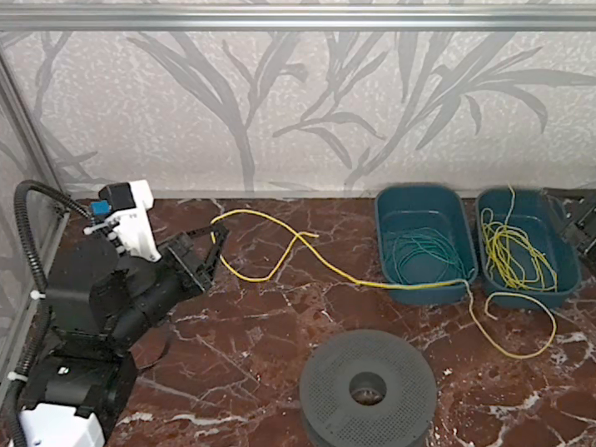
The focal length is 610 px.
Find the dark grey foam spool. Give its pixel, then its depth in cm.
(379, 412), 87.3 cm
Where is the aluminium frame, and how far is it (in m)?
(40, 149), 1.157 m
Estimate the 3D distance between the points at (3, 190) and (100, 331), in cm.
67.3
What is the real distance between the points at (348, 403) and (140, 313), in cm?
38.1
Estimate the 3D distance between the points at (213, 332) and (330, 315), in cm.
20.0
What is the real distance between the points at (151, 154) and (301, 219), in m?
0.323
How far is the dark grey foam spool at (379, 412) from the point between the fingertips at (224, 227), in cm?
35.5
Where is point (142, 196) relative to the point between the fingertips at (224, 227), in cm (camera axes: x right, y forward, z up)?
-7.7, -6.7, 3.2
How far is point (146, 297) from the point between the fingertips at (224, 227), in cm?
14.4
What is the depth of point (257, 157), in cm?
121.3
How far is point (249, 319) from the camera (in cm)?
105.7
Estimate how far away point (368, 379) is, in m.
0.912
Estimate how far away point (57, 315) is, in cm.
54.6
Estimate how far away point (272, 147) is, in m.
1.199
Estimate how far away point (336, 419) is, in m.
0.869
